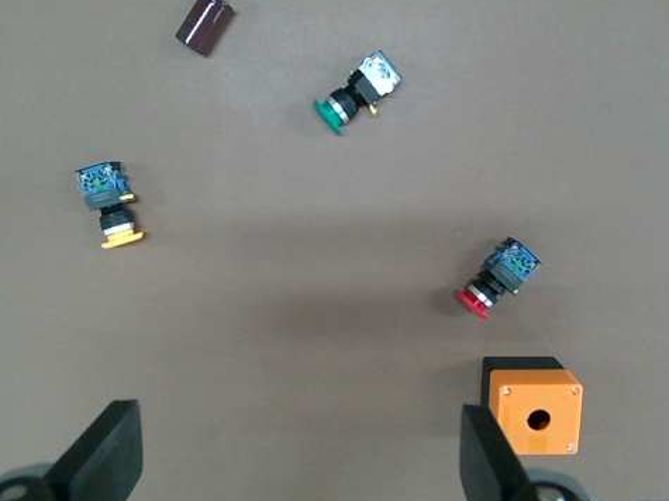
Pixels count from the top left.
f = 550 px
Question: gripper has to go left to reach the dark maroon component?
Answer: yep

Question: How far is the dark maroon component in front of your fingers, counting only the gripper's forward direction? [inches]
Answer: around 13.5 in

